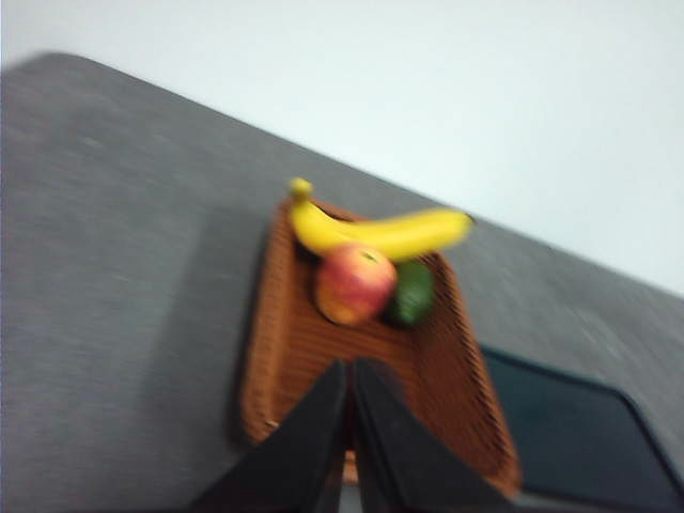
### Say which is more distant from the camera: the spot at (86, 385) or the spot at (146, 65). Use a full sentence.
Between the spot at (86, 385) and the spot at (146, 65), the more distant from the lens is the spot at (146, 65).

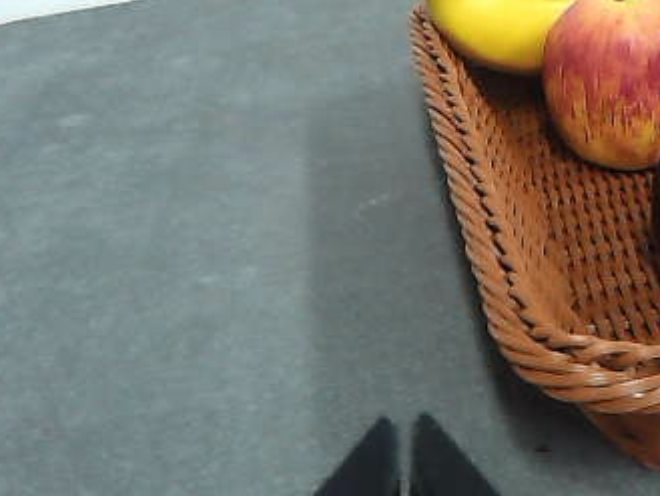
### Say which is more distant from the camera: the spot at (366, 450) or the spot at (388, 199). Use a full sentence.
Between the spot at (366, 450) and the spot at (388, 199), the more distant from the lens is the spot at (388, 199).

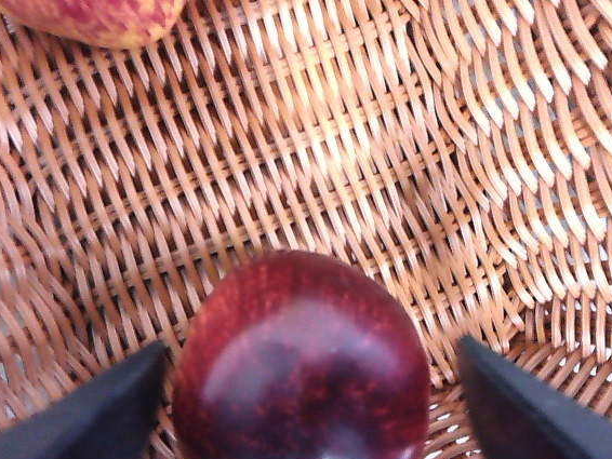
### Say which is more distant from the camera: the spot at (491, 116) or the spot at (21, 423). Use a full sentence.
Between the spot at (491, 116) and the spot at (21, 423), the more distant from the lens is the spot at (491, 116).

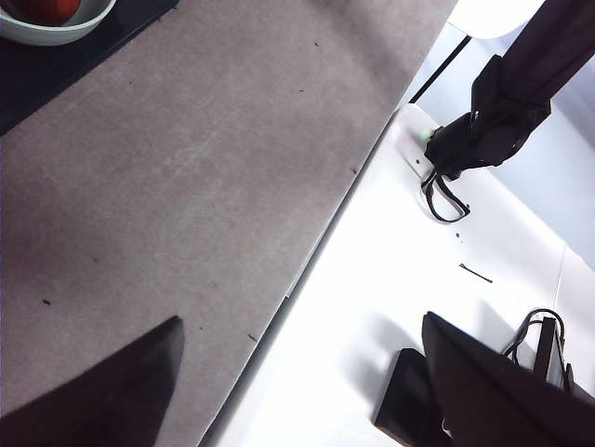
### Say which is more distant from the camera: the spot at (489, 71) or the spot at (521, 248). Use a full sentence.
Between the spot at (489, 71) and the spot at (521, 248), the more distant from the lens is the spot at (521, 248).

